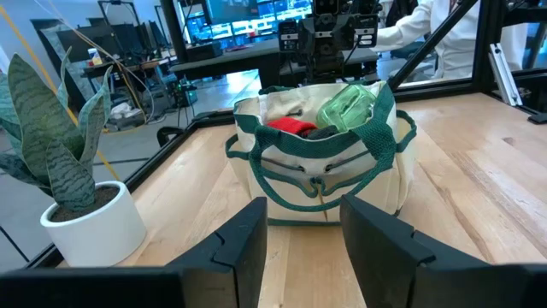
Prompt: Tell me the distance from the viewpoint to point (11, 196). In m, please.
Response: 2.67m

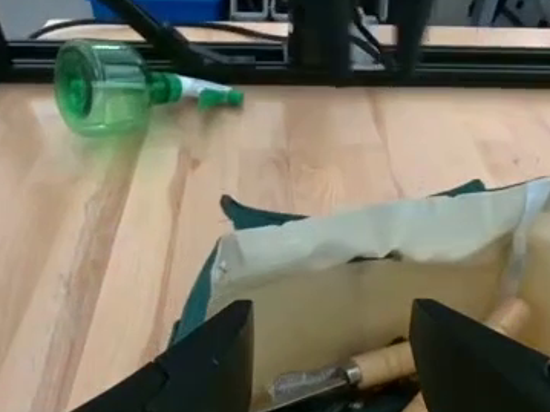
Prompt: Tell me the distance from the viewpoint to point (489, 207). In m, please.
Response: 0.23m

